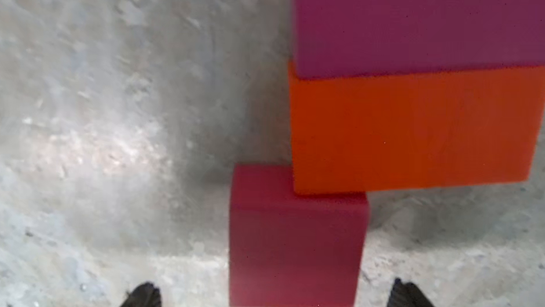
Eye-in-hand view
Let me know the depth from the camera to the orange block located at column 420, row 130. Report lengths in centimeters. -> approximately 7.9 centimeters
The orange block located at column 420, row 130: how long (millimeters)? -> approximately 51 millimeters
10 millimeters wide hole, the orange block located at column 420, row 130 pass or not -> no
